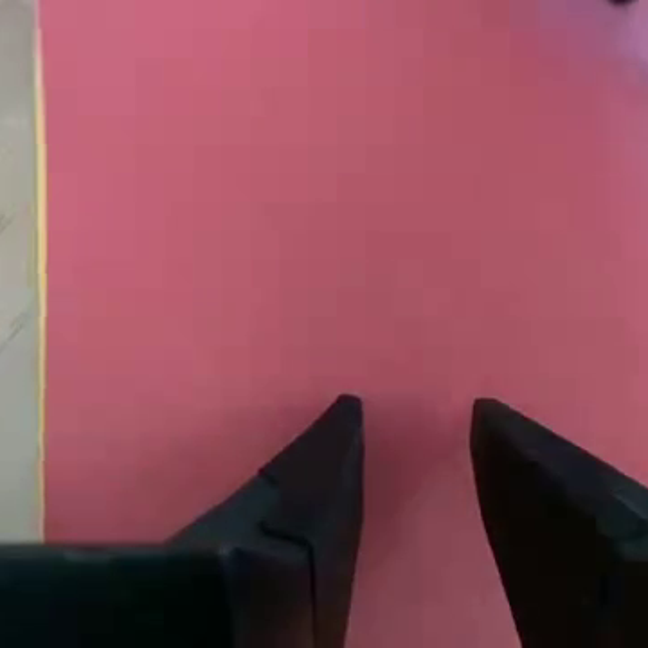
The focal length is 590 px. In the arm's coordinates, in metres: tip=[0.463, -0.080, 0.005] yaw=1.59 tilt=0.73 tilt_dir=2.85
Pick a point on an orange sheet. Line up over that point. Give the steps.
Orange sheet: pixel (411, 204)
Where the gripper would land: (397, 443)
Offset right in the image ~ 0.002 m
Offset up in the image ~ 0.055 m
Image right, in the arm's axes = (cos(yaw), sin(yaw)) = (cos(1.59), sin(1.59)) = (-0.019, 1.000)
Image up, in the arm's axes = (-sin(yaw), cos(yaw)) = (-1.000, -0.019)
Move = offset right * image right + offset up * image up = 0.002 * (-0.019, 1.000) + 0.055 * (-1.000, -0.019) = (-0.055, 0.001) m
Goal = tip + move = (0.463, -0.080) + (-0.055, 0.001) = (0.408, -0.079) m
Length of the move = sqrt((-0.055)**2 + 0.001**2) = 0.055 m
Already lined up (within 0.02 m)? 0.055 >= 0.02, so no
